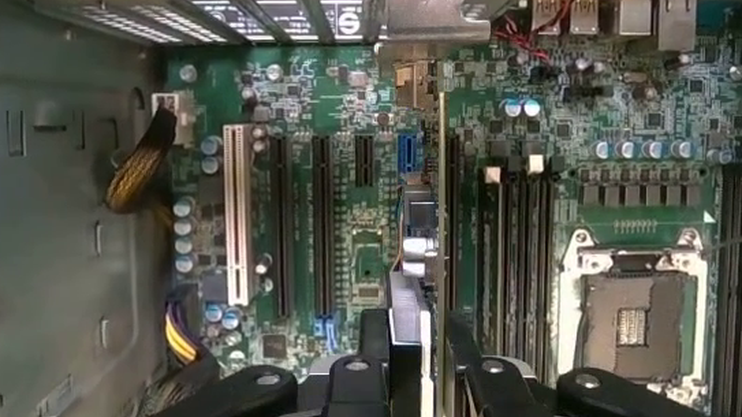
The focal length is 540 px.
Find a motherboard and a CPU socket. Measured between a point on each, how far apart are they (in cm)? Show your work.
Motherboard: pixel (347, 168), depth ≈ 26.4 cm
CPU socket: pixel (634, 312), depth ≈ 27.1 cm
Offset in the image plane ≈ 16.2 cm
Depth offset = 27.1 - 26.4 = 0.7 cm
Straight-line distance = √(offset in the image plane² + depth offset²) = √(16.2² + 0.7²) = 16.2 cm
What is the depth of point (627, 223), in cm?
26.7
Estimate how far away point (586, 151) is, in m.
0.265
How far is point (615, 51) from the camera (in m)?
0.261
